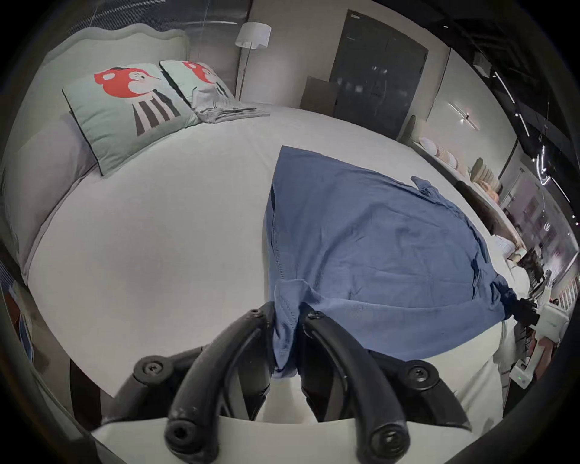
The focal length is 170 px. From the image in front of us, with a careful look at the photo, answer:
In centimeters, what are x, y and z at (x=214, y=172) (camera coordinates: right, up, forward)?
(-13.7, 10.8, 28.1)

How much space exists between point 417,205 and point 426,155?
98.93 inches

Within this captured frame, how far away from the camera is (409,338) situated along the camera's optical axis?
13.7 cm

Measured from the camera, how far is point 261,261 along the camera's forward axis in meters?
0.182

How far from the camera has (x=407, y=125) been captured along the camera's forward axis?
216.7cm

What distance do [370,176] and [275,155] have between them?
236mm

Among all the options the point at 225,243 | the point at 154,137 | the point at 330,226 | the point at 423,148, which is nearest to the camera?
the point at 225,243

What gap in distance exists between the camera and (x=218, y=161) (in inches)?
12.18

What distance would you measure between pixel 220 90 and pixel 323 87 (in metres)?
1.384

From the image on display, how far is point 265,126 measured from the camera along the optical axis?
21.03 inches

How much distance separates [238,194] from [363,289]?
0.214m

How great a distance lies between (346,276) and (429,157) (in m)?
2.751

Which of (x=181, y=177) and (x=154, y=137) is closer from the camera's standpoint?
(x=181, y=177)

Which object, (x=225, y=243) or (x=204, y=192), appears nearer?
(x=225, y=243)

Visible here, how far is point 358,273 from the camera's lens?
19.3 centimetres

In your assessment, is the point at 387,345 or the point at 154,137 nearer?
the point at 387,345

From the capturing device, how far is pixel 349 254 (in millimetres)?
211

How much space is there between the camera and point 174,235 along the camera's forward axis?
0.180 metres

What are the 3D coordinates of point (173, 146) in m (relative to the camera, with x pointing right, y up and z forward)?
(-0.300, 0.219, 0.340)

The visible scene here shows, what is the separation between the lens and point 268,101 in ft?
6.889

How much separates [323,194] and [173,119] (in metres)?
0.501

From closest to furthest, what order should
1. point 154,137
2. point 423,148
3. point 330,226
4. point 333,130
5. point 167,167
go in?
point 330,226
point 167,167
point 154,137
point 333,130
point 423,148

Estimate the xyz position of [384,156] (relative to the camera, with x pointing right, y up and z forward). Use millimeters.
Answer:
(389, 314, 599)
